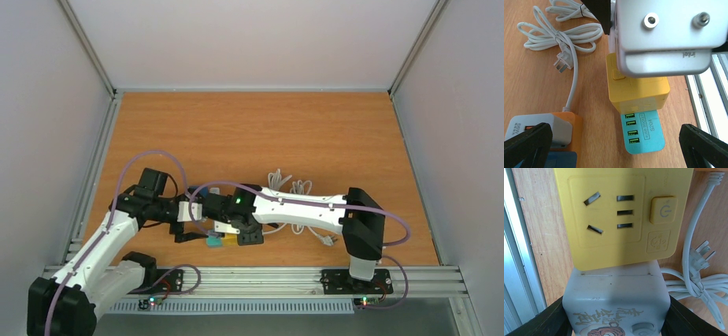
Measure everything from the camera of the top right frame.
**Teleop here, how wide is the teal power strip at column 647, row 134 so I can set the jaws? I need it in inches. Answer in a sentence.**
From the image, the width of the teal power strip at column 647, row 134 is estimated at 1.9 inches.

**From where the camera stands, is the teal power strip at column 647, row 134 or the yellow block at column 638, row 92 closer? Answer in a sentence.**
Checking the teal power strip at column 647, row 134 against the yellow block at column 638, row 92, the one with less depth is the yellow block.

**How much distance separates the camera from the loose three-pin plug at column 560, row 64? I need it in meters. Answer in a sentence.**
In camera coordinates, the loose three-pin plug at column 560, row 64 has a depth of 0.255 meters.

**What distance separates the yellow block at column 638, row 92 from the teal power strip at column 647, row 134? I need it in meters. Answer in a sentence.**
Going straight from the yellow block at column 638, row 92 to the teal power strip at column 647, row 134 covers 0.068 meters.

